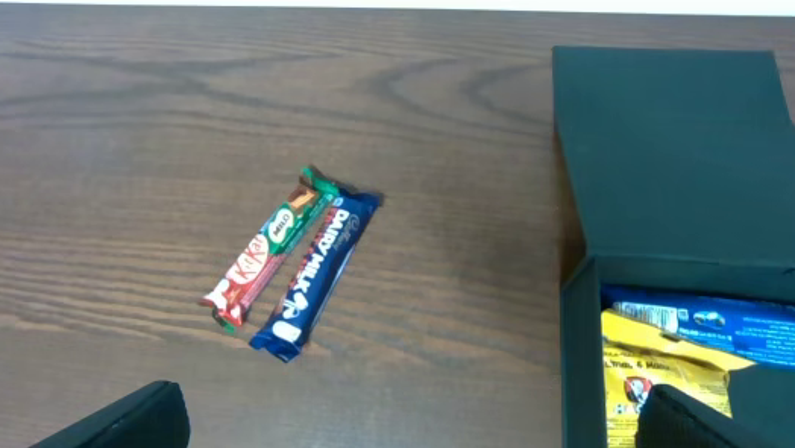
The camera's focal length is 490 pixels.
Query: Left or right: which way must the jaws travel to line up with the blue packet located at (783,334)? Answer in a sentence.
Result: For alignment with the blue packet located at (783,334), the direction of travel is right.
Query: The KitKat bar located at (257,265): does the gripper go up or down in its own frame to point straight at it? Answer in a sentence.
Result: For pointing at the KitKat bar located at (257,265), the required vertical shift in gripper coordinates is down.
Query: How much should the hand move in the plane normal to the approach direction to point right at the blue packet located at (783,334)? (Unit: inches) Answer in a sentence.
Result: The alignment correction needed for the blue packet located at (783,334) in the gripper's own frame is 9.6 in to the right and 4.9 in down.
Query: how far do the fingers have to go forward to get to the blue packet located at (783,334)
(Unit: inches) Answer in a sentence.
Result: Measured along the approach axis, the fingertips are short of the blue packet located at (783,334) by 7.3 in.
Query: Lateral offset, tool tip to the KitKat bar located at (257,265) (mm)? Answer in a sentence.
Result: The TCP must translate sideways to align with the KitKat bar located at (257,265), by 116 mm to the left.
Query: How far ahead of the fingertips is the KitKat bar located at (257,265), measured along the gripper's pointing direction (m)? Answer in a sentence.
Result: The approach depth from the fingertips to the KitKat bar located at (257,265) is about 0.262 m.
